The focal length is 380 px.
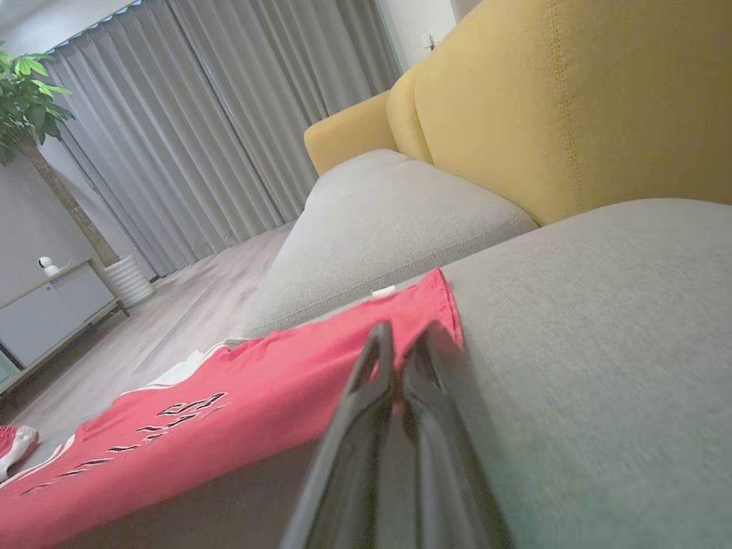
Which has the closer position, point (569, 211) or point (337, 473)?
point (337, 473)

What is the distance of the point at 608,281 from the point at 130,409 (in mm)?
435

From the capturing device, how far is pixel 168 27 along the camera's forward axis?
3288 mm

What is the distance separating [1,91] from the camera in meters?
2.57

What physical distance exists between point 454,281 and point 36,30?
4.39 m

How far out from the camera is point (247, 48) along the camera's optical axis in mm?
3364

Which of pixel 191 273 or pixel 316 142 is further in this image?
pixel 191 273

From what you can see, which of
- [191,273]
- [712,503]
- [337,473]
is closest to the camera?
[337,473]

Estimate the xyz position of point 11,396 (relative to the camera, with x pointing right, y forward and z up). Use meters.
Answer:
(-2.081, 2.217, -0.712)

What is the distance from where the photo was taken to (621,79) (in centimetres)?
46.3

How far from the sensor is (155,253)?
3964 mm

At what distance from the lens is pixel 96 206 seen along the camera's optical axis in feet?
11.83

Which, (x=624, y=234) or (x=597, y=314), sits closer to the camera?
(x=597, y=314)

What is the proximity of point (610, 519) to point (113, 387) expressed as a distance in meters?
2.03

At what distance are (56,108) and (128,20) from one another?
105.0 cm

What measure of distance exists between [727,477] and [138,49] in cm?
427.7

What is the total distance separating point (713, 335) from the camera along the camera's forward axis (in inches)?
7.74

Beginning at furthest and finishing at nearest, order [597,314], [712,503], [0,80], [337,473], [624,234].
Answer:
1. [0,80]
2. [624,234]
3. [597,314]
4. [712,503]
5. [337,473]

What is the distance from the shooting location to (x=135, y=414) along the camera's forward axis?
0.34 metres

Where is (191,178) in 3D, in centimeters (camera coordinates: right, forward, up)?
(-164.0, 372.5, 89.4)

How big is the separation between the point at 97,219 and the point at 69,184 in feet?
1.16

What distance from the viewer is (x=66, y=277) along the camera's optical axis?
2.54 metres

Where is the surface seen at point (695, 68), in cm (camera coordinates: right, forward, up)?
(42.1, 45.4, 26.7)
